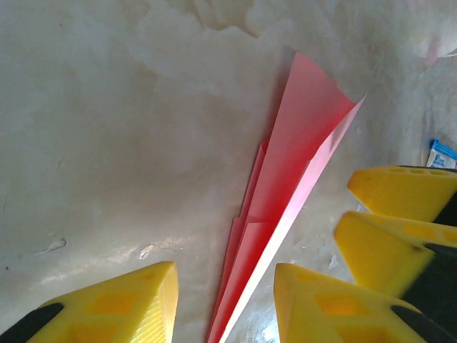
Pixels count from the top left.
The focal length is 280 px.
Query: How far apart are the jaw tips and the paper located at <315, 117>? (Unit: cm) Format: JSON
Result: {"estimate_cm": 13.9}
